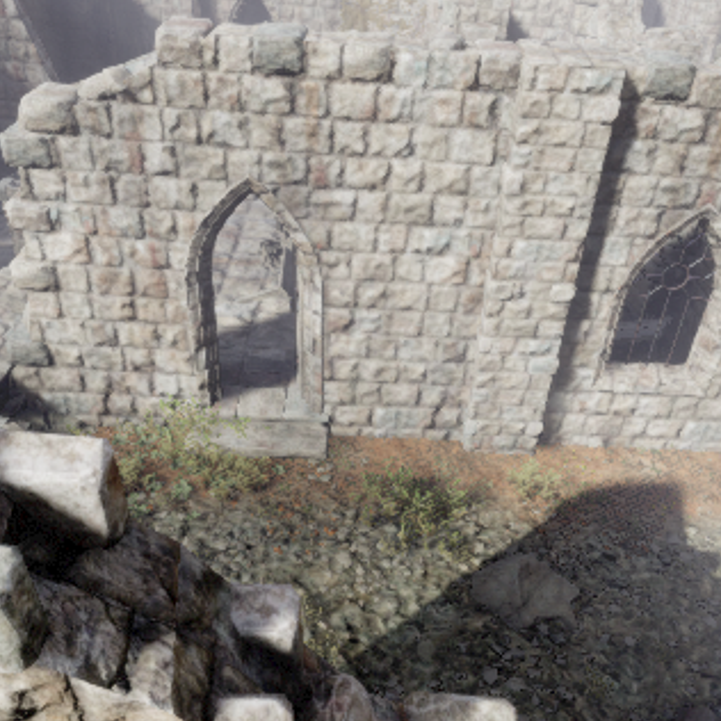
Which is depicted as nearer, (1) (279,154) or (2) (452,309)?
(1) (279,154)

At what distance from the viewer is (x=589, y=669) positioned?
8.68m

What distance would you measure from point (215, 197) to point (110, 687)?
30.7 ft

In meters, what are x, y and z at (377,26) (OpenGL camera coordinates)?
(0.78, 12.10, -28.34)

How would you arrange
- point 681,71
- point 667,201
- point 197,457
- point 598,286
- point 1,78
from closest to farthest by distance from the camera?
1. point 681,71
2. point 667,201
3. point 598,286
4. point 197,457
5. point 1,78

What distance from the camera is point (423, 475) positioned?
12.3 metres

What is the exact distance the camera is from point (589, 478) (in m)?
12.4

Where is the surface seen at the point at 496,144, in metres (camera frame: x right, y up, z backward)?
(1.95, 2.97, -10.49)

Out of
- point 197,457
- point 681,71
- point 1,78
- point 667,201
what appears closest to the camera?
point 681,71

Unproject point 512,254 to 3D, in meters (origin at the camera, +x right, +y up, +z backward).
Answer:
(2.30, 1.53, -10.95)

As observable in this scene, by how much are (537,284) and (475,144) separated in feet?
7.36

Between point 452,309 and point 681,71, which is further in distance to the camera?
point 452,309

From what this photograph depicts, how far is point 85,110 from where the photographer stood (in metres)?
10.5

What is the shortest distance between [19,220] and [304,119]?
4435 mm

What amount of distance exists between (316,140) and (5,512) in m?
8.80

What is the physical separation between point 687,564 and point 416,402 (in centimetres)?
517

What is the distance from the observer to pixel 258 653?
299cm

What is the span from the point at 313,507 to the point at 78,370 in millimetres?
4621

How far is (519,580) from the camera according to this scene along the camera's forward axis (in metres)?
9.79

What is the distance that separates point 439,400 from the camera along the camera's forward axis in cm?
1282

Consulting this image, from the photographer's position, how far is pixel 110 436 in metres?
13.0

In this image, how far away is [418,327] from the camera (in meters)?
12.1

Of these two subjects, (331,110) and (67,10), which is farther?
(67,10)
